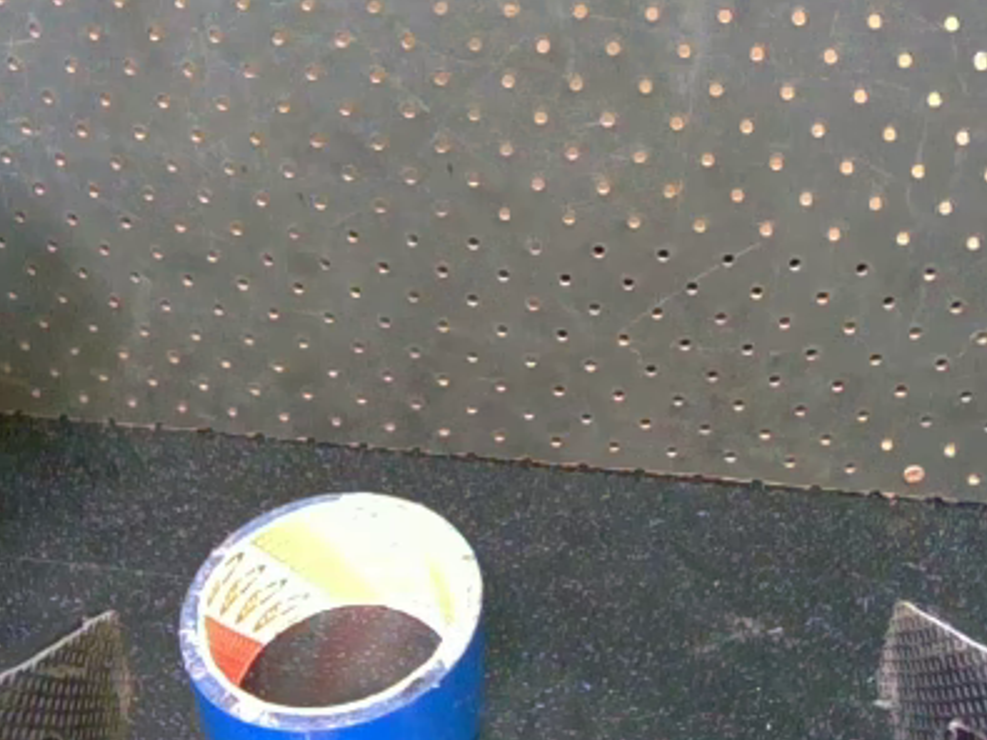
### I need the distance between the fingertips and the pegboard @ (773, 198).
roughly 25.6 cm

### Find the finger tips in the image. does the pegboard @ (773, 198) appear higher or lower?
higher

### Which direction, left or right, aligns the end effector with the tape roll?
left

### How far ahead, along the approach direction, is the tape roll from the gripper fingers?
roughly 13.3 cm

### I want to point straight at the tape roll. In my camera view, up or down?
down

